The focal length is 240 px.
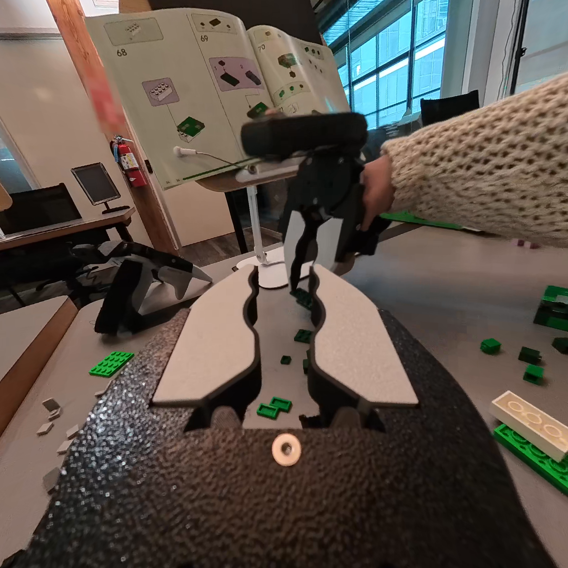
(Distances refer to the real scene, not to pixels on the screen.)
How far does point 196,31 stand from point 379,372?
405mm

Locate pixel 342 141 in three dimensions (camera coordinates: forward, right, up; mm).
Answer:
(206, 50, 123)

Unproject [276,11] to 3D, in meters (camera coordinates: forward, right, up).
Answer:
(0.360, -0.011, 0.411)

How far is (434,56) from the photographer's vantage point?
3.700 meters

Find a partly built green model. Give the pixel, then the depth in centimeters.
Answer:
[553, 307], 20.5 centimeters

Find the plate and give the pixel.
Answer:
(302, 297)

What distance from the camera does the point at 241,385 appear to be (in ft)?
0.225

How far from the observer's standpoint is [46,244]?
126.0 cm

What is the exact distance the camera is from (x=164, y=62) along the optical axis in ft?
0.888

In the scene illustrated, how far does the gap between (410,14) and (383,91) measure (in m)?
1.008

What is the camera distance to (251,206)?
1.278 ft

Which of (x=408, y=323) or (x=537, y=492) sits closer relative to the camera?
(x=537, y=492)

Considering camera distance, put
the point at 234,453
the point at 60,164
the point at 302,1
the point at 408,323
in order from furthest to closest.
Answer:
the point at 60,164
the point at 302,1
the point at 408,323
the point at 234,453

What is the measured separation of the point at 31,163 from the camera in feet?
8.573

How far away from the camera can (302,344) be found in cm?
24.4

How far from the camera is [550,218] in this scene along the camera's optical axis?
190 millimetres

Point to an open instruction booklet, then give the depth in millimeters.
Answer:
(184, 92), 280 millimeters

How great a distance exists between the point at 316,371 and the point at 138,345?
295 mm

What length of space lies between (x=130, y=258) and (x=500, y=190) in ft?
1.343

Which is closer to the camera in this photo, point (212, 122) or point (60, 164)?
point (212, 122)
